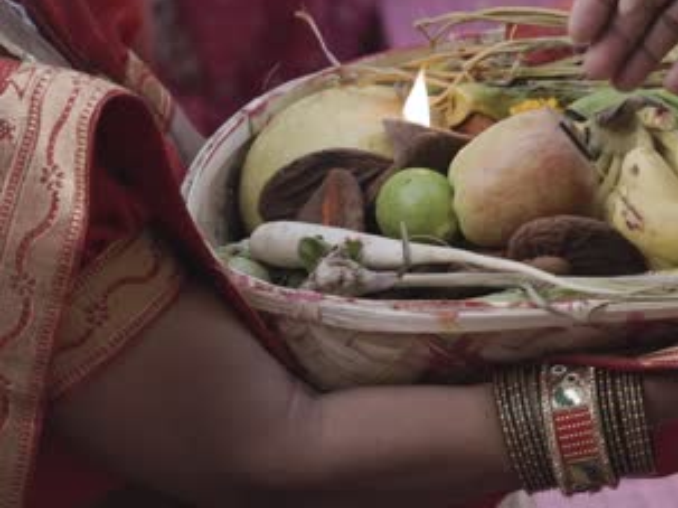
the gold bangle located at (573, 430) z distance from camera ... 1.2 metres
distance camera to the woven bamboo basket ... 1.2 metres
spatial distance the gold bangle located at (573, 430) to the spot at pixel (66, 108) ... 0.3 metres
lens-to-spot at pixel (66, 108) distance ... 1.2 metres
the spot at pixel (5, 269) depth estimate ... 1.2 metres
